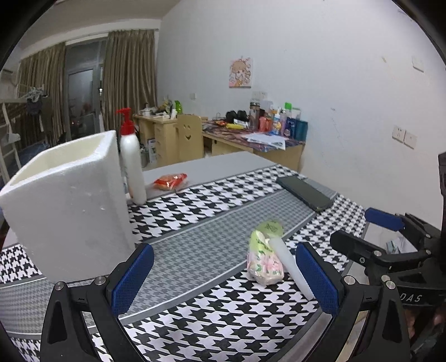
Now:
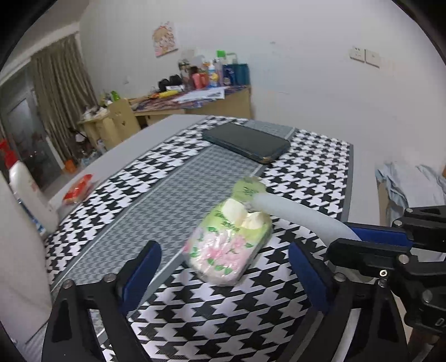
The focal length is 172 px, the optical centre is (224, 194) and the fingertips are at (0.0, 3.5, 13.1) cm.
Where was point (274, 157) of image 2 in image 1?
[322, 209]
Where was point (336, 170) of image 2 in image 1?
[354, 231]
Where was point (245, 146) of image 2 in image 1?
[306, 197]
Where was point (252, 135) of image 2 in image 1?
[310, 190]
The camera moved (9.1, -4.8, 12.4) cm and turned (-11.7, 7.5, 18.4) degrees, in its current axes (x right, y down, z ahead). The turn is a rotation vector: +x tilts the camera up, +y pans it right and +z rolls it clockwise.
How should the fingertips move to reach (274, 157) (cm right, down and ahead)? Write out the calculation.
In image 1: (322, 209)
Lens distortion: too large to triangulate
Depth ≈ 22.6 cm
Right of the camera ≈ 6.9 cm
Down from the camera ≈ -5.1 cm
From the fingertips = (right, down, depth) - fingertips = (6.9, -5.1, 22.6) - (0.0, 3.5, 13.1) = (6.9, -8.6, 9.5) cm
Would closing now pinch that exact spot? no
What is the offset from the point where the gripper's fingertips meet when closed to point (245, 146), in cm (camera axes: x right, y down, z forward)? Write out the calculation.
In image 1: (306, 197)
Lens distortion: too large to triangulate
Depth ≈ 25.0 cm
Right of the camera ≈ 3.3 cm
Down from the camera ≈ -7.1 cm
From the fingertips = (right, down, depth) - fingertips = (3.3, -7.1, 25.0) - (0.0, 3.5, 13.1) = (3.3, -10.6, 11.9) cm
Would closing now pinch that exact spot? no
